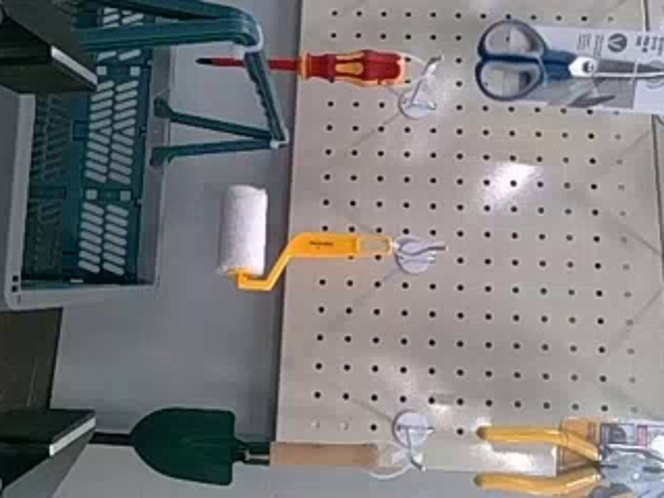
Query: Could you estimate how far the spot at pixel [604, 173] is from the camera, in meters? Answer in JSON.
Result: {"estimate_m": 0.499}
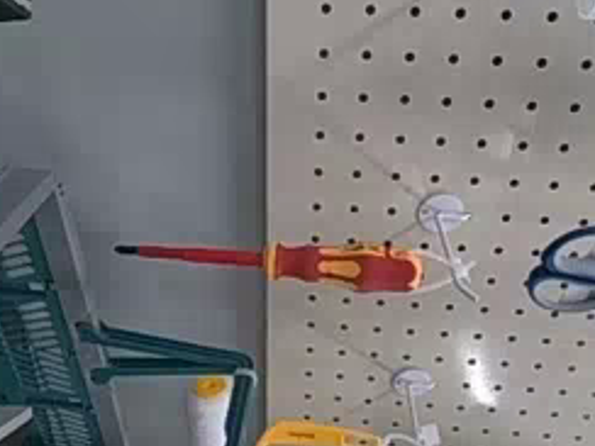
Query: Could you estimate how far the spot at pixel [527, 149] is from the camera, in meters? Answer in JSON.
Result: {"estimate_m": 0.380}
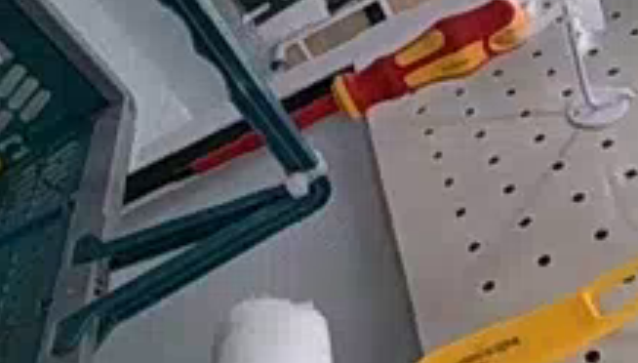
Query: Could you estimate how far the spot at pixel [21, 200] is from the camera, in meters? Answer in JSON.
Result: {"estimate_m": 0.364}
